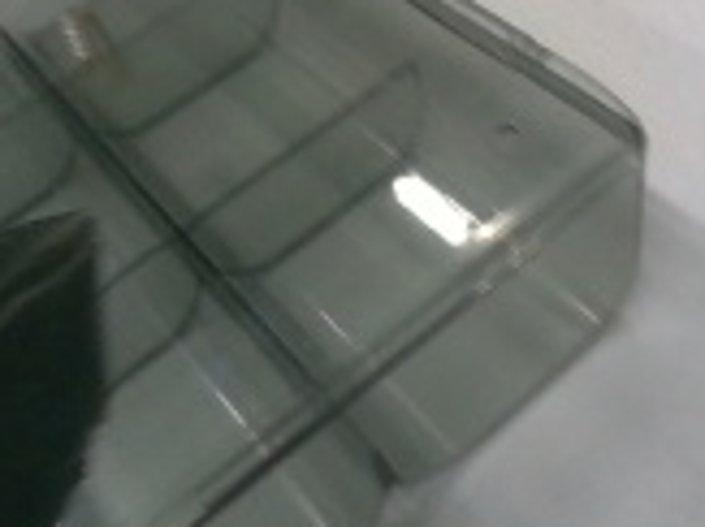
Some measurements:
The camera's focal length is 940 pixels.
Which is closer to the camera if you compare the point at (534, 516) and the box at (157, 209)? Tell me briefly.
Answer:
The point at (534, 516) is closer to the camera.
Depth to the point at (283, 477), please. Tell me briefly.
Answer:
It's 17.5 cm away.
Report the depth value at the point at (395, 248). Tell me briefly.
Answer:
About 19.8 cm from the camera.
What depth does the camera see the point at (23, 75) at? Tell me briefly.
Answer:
Looks like 25.7 cm.
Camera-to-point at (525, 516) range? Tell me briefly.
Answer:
I'd estimate 16.1 cm.
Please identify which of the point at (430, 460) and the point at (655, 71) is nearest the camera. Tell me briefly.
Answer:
Closer: the point at (430, 460)
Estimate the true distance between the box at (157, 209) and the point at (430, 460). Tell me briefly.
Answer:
I'd say 8.9 cm.
